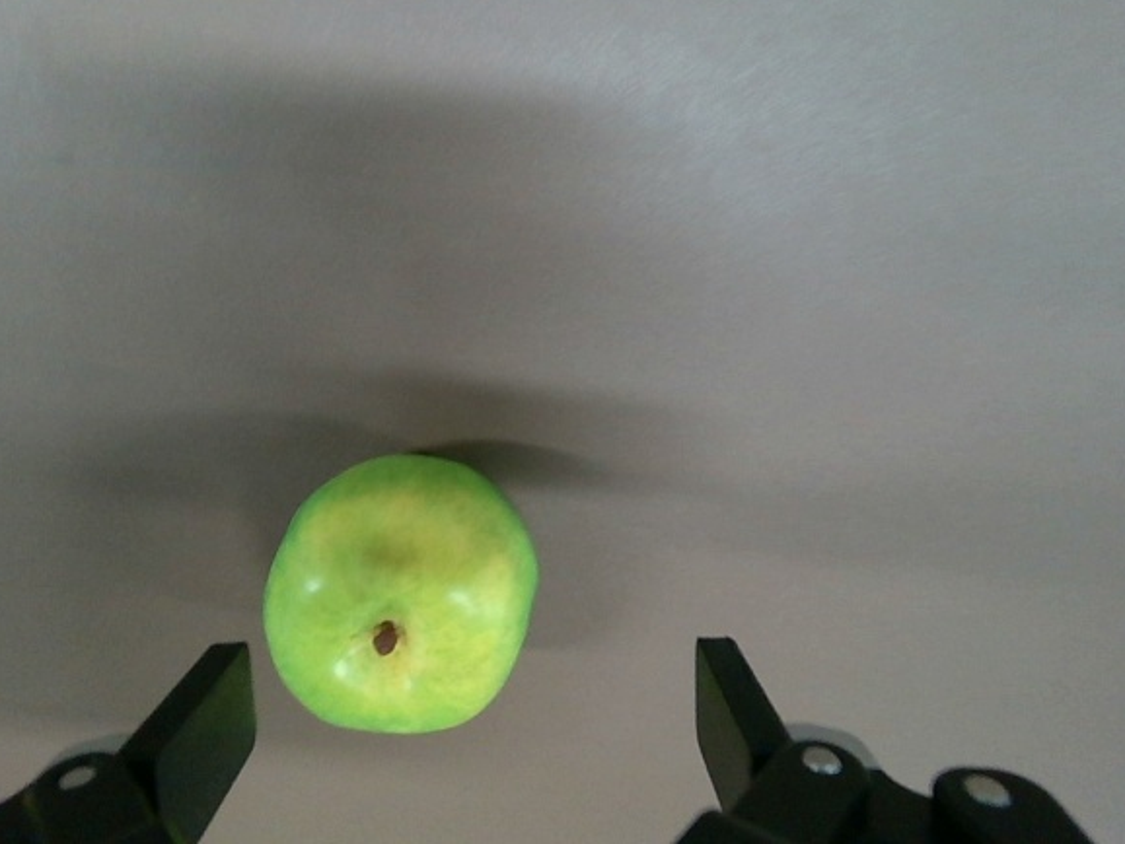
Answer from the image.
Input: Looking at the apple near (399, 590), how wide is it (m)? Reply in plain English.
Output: Width-wise, the apple near (399, 590) comes in at 0.075 m.
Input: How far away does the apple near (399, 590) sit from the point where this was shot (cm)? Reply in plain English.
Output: In camera coordinates, the apple near (399, 590) has a depth of 20.2 cm.
